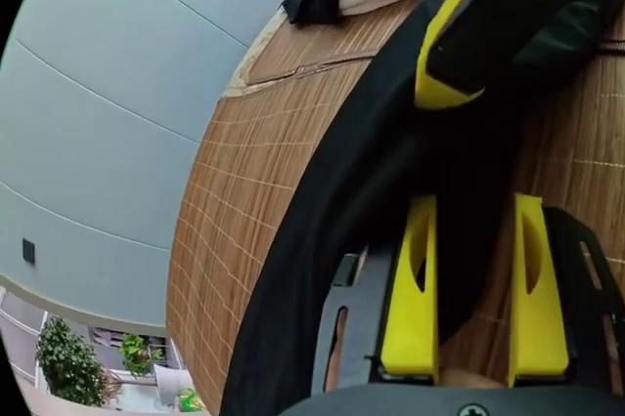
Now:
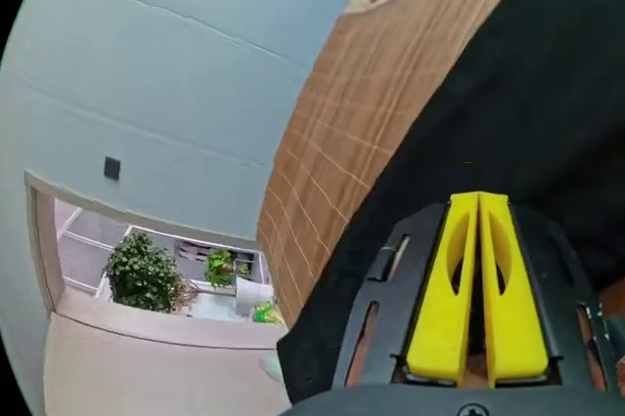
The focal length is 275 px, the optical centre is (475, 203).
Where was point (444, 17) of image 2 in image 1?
[296, 130]
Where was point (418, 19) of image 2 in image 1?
[278, 125]
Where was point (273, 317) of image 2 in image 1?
[198, 405]
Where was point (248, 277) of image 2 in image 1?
[165, 364]
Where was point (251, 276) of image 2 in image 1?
[168, 362]
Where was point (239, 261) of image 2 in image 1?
[152, 346]
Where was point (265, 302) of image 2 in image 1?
[187, 389]
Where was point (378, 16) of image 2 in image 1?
[251, 103]
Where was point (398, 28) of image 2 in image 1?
[264, 131]
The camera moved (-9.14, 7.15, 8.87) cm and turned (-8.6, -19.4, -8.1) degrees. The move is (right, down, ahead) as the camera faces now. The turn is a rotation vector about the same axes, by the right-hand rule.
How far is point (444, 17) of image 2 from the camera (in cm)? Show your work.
In image 1: (296, 130)
Lens distortion: too large to triangulate
Depth ≈ 39.1 cm
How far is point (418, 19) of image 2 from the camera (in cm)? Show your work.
In image 1: (278, 125)
Lens distortion: too large to triangulate
Depth ≈ 44.9 cm
